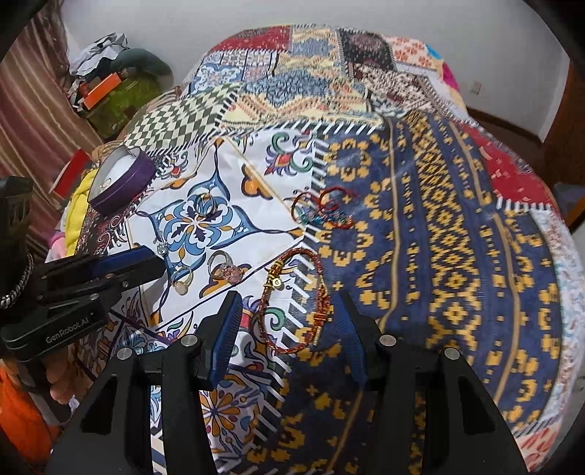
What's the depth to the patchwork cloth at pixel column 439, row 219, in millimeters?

That's 120 mm.

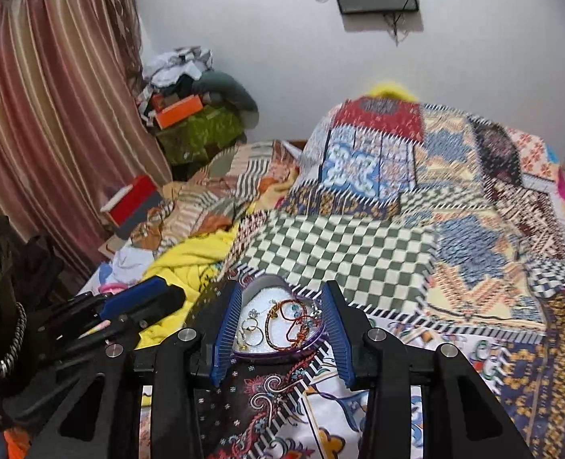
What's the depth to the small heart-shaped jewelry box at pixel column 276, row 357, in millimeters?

That's 217 mm.

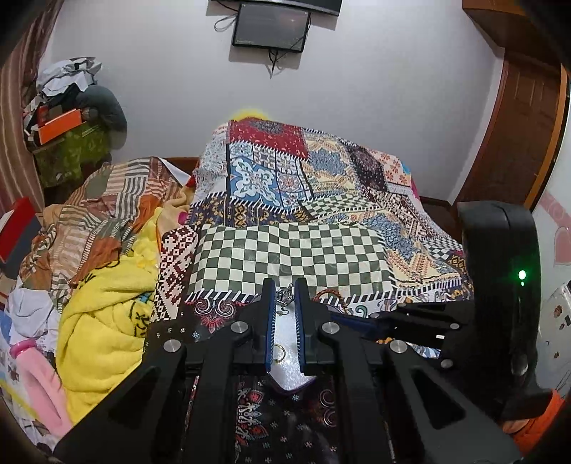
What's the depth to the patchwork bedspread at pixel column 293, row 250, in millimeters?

That's 287 mm.

